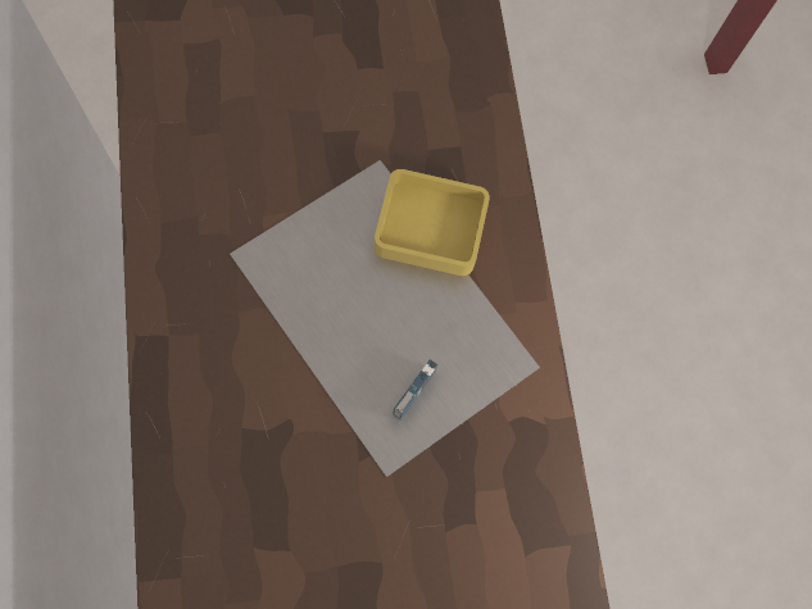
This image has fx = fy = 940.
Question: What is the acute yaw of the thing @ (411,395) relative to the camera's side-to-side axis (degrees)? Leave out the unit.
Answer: 55

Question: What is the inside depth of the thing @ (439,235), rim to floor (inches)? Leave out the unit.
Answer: 1

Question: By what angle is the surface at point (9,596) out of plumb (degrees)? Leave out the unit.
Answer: 0

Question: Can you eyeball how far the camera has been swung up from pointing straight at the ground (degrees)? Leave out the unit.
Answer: 18

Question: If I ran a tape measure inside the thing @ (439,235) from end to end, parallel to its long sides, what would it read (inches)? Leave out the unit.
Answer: 5

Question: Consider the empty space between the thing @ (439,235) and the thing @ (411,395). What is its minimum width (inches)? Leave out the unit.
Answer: 5

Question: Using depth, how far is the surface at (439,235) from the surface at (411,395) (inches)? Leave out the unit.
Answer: 9

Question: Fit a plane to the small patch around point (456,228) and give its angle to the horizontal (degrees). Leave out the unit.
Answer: 0

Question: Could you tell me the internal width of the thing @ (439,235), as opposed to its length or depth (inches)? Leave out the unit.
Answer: 4

